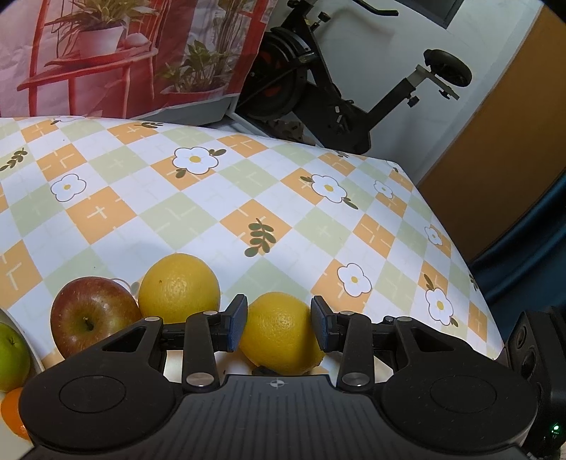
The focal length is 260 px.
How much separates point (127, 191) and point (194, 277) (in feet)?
0.487

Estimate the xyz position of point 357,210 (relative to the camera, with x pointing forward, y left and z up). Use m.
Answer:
(0.348, -0.109, 0.039)

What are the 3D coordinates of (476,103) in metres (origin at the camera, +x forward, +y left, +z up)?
(0.853, -0.931, 0.634)

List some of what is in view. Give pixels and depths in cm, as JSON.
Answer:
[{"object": "red apple", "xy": [94, 315], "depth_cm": 11.3}]

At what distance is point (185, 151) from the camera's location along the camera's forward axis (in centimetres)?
30.4

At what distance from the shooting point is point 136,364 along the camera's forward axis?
6.0cm

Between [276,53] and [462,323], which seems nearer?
[462,323]

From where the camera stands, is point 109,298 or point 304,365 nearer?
point 109,298

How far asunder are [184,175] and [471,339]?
42.7cm

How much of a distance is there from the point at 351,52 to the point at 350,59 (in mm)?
39

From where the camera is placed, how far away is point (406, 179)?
19.27 inches

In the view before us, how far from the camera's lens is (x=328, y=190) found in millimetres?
352

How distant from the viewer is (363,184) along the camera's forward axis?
40.2 cm

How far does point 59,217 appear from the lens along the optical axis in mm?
187

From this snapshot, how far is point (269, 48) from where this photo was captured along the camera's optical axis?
39.24 inches

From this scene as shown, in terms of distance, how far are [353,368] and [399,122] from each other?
137.1 centimetres

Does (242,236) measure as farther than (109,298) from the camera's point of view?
Yes

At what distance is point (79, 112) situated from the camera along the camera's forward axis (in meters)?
0.547
